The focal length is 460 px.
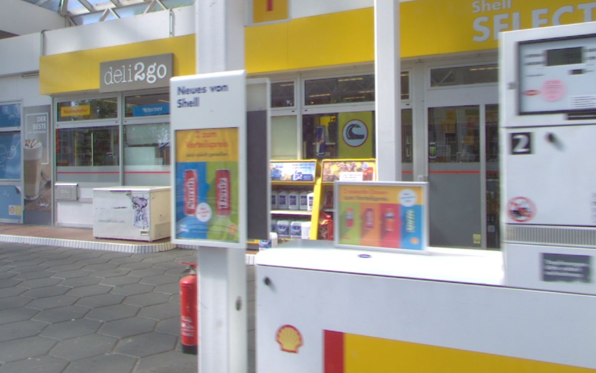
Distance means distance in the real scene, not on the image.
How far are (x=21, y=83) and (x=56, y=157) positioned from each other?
6.62 feet

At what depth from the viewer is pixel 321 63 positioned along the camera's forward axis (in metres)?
7.35

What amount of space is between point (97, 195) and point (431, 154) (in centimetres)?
600

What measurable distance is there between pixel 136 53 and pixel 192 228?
344 cm

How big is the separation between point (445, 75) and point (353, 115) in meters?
1.93

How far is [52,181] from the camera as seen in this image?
10.3 m

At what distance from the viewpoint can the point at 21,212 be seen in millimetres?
10781

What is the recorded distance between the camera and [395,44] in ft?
20.5

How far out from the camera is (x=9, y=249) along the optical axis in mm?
8176

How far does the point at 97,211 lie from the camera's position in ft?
28.2

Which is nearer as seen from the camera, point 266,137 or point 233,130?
point 233,130

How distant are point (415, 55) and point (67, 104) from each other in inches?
334

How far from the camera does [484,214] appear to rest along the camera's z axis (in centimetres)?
682

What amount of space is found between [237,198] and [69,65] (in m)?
8.86

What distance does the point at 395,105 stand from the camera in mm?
6315

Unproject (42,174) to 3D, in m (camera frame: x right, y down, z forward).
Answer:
(-5.80, -0.27, 10.42)

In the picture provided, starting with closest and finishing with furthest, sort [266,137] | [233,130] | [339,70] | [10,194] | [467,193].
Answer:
1. [233,130]
2. [266,137]
3. [467,193]
4. [339,70]
5. [10,194]

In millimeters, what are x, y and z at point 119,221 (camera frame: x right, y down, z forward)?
(-3246, 597, 8407)

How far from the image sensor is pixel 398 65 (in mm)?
6280

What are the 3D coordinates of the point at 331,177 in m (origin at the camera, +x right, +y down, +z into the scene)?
(0.51, -0.13, 6.93)

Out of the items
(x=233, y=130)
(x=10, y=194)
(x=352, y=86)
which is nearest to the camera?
(x=233, y=130)

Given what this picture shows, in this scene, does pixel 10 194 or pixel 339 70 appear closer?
pixel 339 70

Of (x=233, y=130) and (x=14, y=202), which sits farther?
(x=14, y=202)
